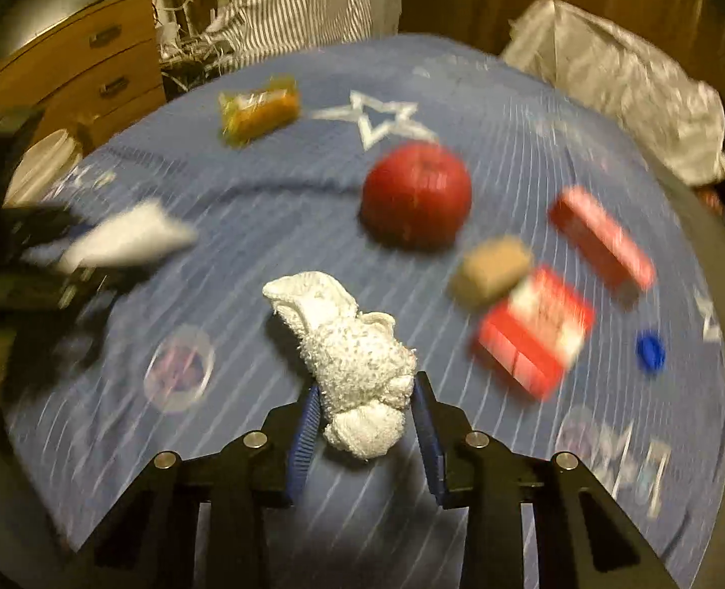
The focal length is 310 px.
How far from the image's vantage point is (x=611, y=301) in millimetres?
219

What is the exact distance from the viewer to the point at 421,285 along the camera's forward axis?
19.9cm

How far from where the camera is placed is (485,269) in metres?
0.174

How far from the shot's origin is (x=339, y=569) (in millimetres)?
102

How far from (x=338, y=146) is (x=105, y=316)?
0.817 feet

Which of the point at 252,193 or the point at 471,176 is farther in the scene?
the point at 471,176

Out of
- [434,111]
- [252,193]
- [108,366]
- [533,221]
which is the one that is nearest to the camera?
[108,366]

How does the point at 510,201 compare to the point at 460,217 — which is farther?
the point at 510,201

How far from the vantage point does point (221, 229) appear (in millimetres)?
200

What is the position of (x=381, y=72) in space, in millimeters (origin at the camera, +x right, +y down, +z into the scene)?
(32, -392, 442)

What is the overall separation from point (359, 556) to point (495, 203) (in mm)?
292

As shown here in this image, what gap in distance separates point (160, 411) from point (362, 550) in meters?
0.126

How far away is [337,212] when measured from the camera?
0.228 meters

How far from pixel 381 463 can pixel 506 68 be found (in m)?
1.065

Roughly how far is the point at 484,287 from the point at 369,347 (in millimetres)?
90

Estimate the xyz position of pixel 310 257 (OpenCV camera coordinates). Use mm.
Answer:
(-34, -24, 199)

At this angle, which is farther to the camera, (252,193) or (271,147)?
(271,147)

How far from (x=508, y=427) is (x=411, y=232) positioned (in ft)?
0.450

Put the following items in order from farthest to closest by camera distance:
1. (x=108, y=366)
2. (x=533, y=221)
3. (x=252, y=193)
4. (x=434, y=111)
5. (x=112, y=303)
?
(x=434, y=111) → (x=533, y=221) → (x=252, y=193) → (x=112, y=303) → (x=108, y=366)

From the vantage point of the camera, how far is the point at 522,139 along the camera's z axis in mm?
371

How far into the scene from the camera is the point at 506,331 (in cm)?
15.4

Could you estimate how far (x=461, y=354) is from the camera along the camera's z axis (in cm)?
17.3

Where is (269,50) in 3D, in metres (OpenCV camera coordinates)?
(-0.356, -0.940, 0.871)
